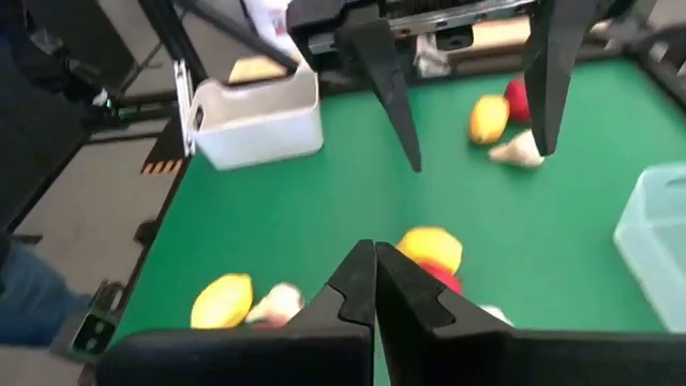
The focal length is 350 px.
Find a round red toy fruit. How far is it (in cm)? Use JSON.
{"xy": [516, 91], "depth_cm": 47.0}
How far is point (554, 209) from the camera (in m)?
0.403
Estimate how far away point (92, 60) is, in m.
2.399
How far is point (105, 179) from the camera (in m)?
1.936
